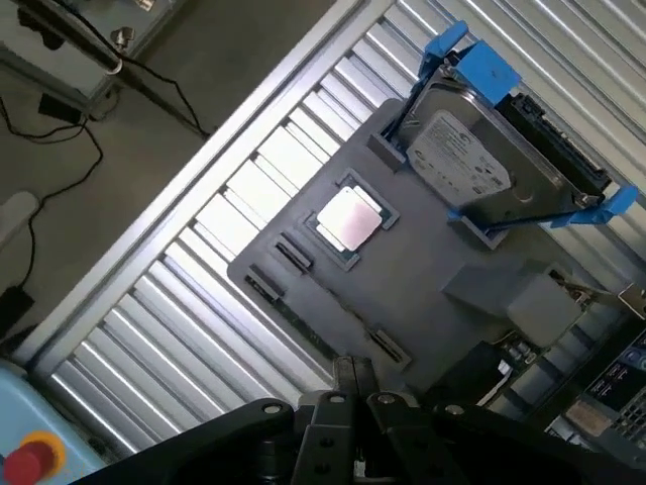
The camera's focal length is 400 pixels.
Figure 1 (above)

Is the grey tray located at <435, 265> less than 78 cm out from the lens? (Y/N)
Y.

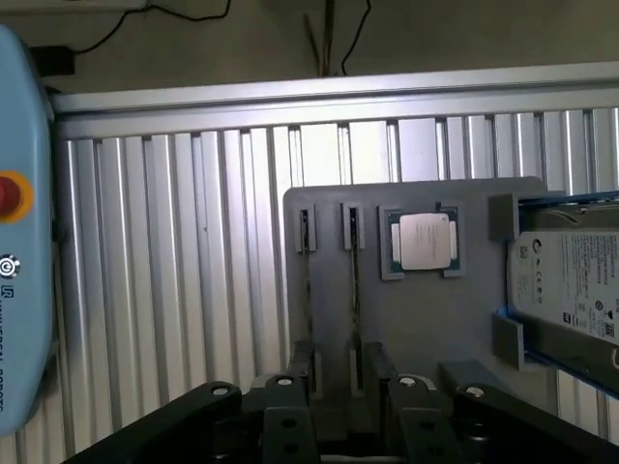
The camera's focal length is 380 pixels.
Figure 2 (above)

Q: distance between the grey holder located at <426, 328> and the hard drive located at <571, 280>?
About 10.9 cm apart.

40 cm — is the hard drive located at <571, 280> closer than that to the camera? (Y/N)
Y.

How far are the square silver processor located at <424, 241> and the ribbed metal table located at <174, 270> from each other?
The distance is about 19.9 cm.

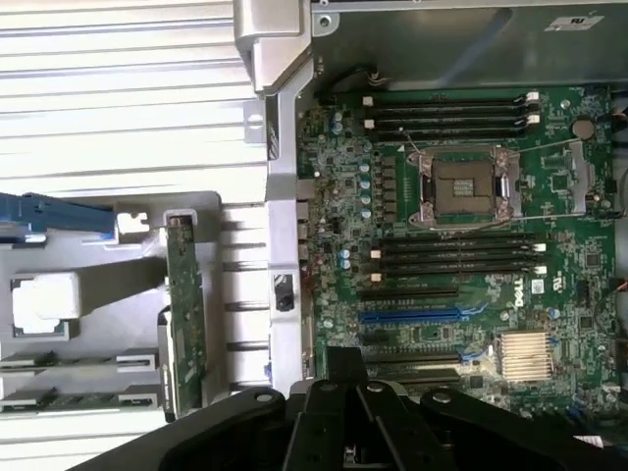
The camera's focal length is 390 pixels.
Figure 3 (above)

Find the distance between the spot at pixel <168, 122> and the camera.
Its depth is about 37.9 cm.

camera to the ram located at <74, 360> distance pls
Around 36.7 cm.

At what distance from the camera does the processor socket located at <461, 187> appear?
About 35.5 cm.

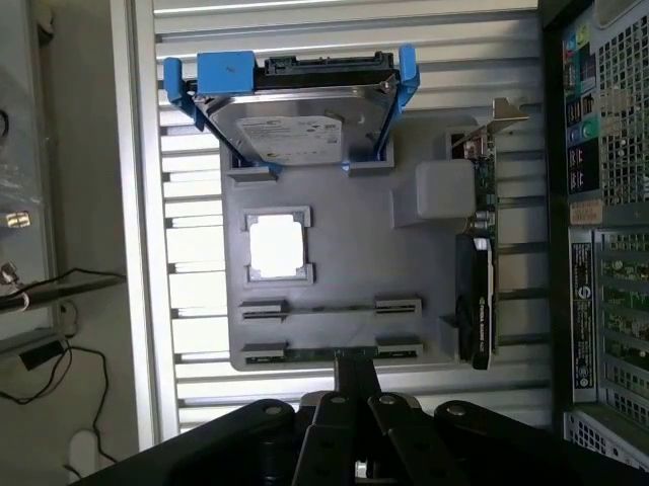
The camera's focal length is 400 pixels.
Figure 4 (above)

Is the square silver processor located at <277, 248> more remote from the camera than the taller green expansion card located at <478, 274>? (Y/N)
Y.

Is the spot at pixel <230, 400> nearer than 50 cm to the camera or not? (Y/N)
Y.

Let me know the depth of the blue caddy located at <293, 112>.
The camera is 20.7 cm from the blue caddy located at <293, 112>.

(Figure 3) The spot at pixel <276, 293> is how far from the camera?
I'd say 20.9 cm.

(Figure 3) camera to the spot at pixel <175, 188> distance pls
37.9 cm.

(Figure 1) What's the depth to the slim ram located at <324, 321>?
Roughly 33.4 cm.

